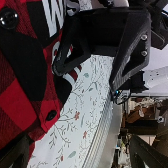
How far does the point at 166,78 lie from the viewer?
36.7 centimetres

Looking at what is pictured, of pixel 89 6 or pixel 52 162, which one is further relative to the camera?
pixel 89 6

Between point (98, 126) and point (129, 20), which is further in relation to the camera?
point (98, 126)

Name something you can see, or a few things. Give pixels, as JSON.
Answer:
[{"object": "shirt", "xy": [2, 69]}]

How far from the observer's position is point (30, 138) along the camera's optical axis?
9.3 centimetres

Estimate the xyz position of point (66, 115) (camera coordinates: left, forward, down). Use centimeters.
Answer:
(2.5, 17.4, 4.6)

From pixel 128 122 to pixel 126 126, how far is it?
14.44 inches

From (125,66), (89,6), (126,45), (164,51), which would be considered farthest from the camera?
(164,51)

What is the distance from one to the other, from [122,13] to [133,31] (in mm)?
34

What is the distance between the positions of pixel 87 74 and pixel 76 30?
11.2cm

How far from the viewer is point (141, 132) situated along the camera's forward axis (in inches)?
153.85

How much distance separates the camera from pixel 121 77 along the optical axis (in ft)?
0.347

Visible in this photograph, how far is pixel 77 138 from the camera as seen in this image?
0.207 meters

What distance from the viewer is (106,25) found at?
5.28 inches

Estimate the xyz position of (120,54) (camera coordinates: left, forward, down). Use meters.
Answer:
(-0.032, 0.098, -0.025)

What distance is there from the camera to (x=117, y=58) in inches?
3.85

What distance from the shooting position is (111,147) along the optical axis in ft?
1.824

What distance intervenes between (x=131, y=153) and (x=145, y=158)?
0.023 metres
